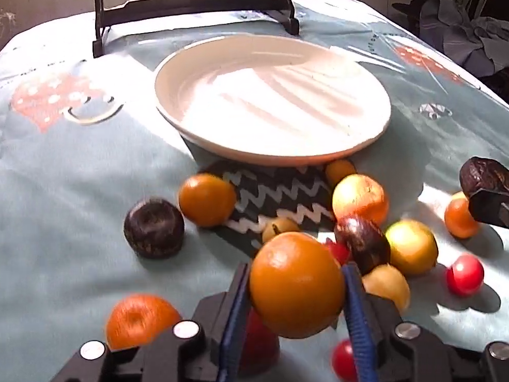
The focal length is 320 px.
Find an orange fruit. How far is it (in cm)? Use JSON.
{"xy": [297, 284], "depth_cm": 10.0}
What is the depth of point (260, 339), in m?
0.15
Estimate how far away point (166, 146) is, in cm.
27.6
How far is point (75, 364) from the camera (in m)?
0.06
